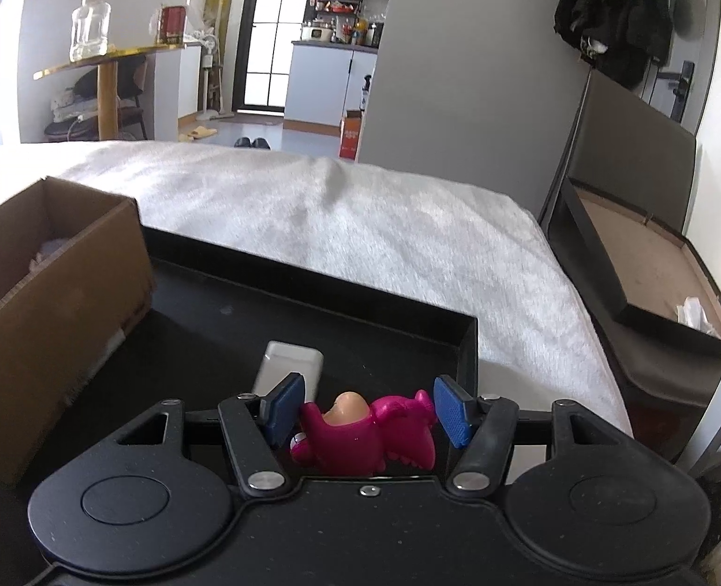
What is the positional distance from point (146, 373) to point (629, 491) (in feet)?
0.802

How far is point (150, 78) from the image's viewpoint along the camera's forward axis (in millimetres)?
1189

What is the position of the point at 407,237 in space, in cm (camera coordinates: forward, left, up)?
(39.9, -5.4, 6.4)

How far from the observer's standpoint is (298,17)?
2238mm

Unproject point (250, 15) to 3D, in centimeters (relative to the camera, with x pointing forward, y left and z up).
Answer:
(221.6, 98.1, 243.1)

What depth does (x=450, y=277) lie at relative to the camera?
345 millimetres

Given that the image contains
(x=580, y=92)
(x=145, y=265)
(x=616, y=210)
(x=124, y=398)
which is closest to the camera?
(x=124, y=398)

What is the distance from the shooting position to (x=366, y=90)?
1.510 m

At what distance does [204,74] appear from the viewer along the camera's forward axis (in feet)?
7.649

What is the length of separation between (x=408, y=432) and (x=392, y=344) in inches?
5.22

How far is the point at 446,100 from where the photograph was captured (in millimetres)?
1223

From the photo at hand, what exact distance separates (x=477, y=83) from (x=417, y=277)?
1.232 metres

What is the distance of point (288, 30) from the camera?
2319 mm

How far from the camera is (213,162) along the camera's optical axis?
534 millimetres

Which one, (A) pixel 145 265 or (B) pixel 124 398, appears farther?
(A) pixel 145 265

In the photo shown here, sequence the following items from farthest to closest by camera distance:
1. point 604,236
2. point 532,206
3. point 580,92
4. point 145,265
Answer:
1. point 532,206
2. point 580,92
3. point 604,236
4. point 145,265

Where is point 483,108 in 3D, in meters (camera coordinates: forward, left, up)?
(1.213, -0.496, 0.752)

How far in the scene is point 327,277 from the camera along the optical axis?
0.827 ft

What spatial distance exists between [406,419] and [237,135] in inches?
99.82

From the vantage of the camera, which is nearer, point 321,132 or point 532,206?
point 532,206

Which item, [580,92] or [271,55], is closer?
[580,92]

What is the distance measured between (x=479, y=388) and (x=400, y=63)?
1.349 meters

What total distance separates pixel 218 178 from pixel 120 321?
35.9 centimetres
